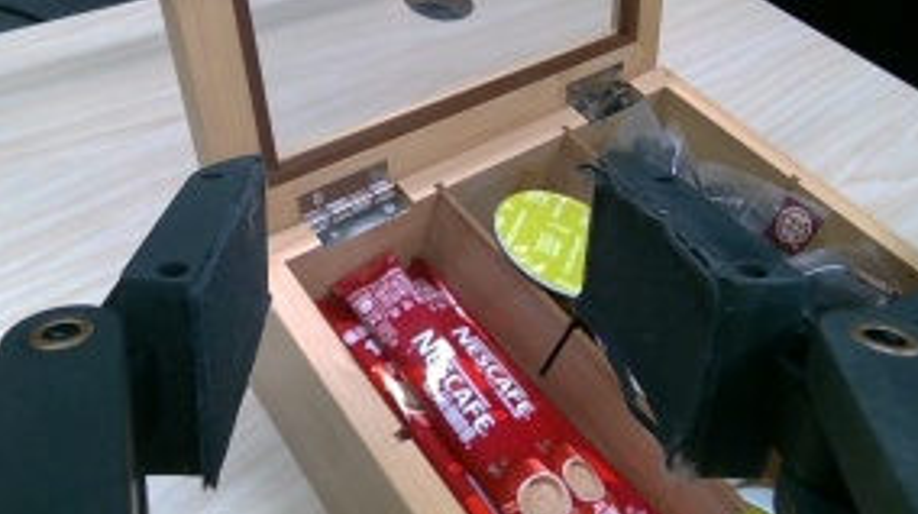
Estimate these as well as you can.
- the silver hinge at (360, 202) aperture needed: 2.0cm
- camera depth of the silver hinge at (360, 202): 25.2cm
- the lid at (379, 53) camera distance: 25.0cm
